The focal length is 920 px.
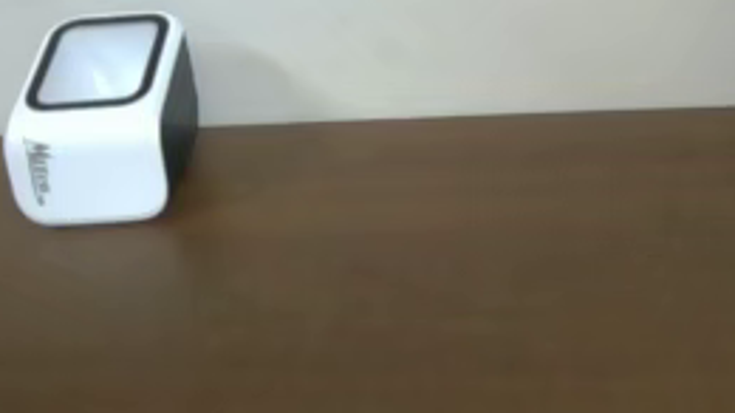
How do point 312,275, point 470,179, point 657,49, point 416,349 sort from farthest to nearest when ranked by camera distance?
point 657,49 → point 470,179 → point 312,275 → point 416,349

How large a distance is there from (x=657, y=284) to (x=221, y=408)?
208 mm

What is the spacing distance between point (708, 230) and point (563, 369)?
5.40 inches

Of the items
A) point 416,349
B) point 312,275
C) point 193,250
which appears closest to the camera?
point 416,349

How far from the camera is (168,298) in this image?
1.542ft

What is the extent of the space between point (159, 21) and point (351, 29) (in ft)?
0.40

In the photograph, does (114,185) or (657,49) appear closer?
(114,185)

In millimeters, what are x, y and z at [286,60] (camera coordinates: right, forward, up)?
(-53, 632, 99)

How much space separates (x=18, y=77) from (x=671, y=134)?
45.2 cm

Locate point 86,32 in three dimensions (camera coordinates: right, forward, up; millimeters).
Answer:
(-173, 588, 108)

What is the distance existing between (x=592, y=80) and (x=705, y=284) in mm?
219

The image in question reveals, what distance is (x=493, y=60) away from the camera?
609 millimetres

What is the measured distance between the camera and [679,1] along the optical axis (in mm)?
569

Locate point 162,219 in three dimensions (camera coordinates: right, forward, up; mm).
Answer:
(-118, 547, -8)

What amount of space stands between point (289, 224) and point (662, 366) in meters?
0.23

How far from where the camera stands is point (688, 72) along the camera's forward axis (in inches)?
23.26

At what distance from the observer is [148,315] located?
459mm

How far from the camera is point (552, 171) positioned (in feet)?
1.78

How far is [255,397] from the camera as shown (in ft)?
1.29

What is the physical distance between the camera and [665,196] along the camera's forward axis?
1.646 feet

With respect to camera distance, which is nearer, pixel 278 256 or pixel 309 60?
pixel 278 256

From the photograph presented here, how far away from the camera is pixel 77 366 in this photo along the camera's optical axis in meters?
0.43

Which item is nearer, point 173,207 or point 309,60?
point 173,207
